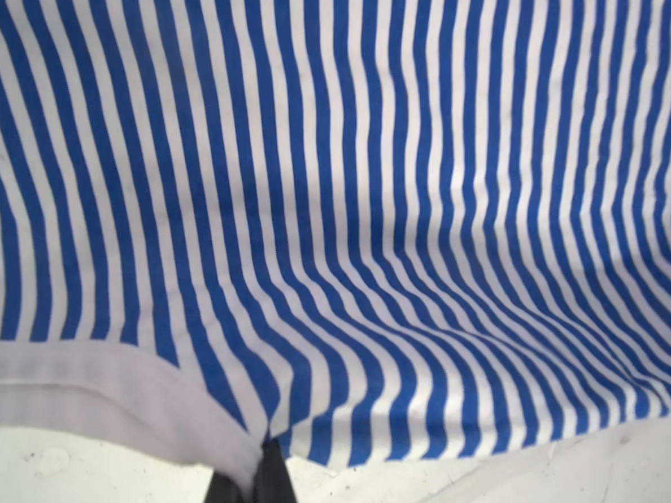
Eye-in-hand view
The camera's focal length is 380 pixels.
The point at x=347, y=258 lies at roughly 15 cm from the camera.
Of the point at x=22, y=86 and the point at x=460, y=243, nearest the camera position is the point at x=22, y=86.
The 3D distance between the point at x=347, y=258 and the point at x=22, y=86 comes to 13 cm.
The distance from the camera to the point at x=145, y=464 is 16 cm.
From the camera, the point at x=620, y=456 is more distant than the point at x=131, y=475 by 8 cm.
